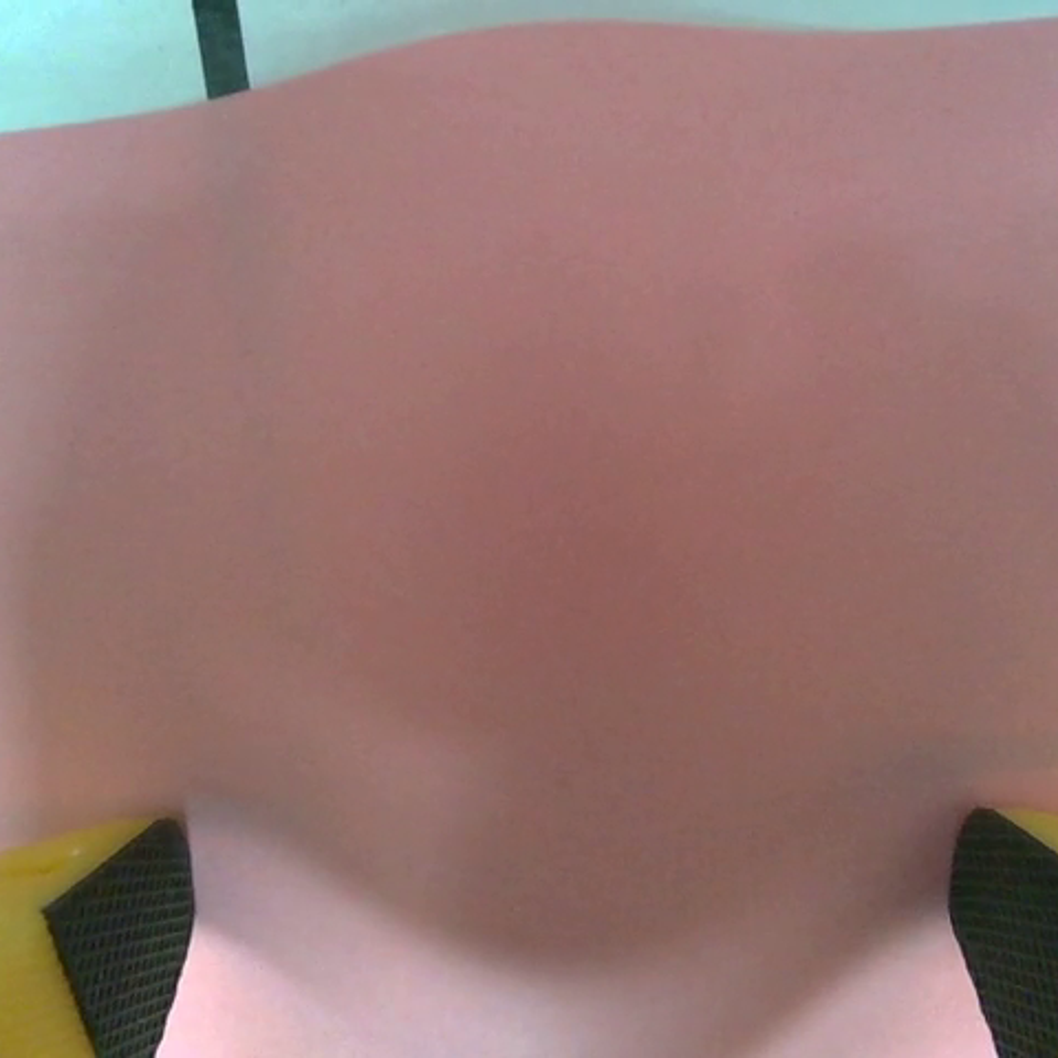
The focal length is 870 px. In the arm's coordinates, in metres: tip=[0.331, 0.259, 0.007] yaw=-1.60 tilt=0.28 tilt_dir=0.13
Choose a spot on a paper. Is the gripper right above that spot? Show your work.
Paper: pixel (576, 441)
Where the gripper would land: (571, 859)
Error right in the picture ≈ 0.002 m
Error up in the picture ≈ 0.044 m
Picture right, in the arm's axes = (cos(yaw), sin(yaw)) = (cos(-1.60), sin(-1.60)) = (-0.029, -1.000)
Picture up, in the arm's axes = (-sin(yaw), cos(yaw)) = (1.000, -0.029)
Move = error right * picture right + error up * picture up = 0.002 * (-0.029, -1.000) + 0.044 * (1.000, -0.029) = (0.044, -0.003) m
Target = tip + move = (0.331, 0.259) + (0.044, -0.003) = (0.375, 0.256) m
Length of the move = sqrt(0.044^2 + (-0.003)^2) = 0.044 m
Lined up (within 0.02 m)? 0.044 >= 0.02, so no
